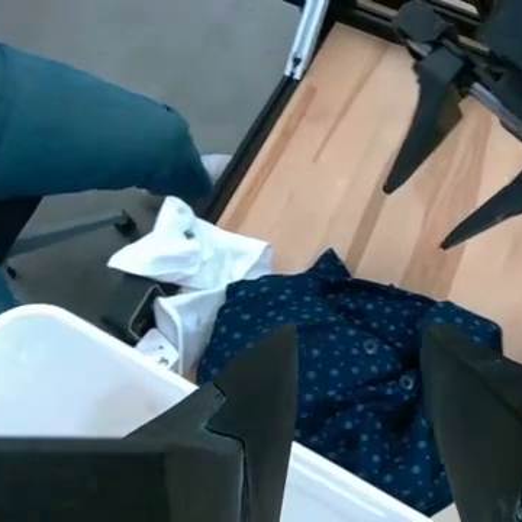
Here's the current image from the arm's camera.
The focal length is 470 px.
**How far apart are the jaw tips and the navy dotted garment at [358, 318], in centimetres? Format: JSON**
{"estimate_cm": 28.2}

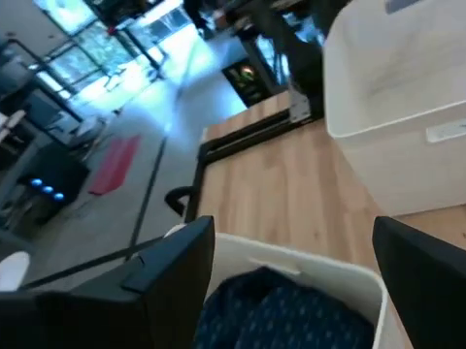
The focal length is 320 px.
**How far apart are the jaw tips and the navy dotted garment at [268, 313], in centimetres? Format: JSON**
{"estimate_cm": 20.5}

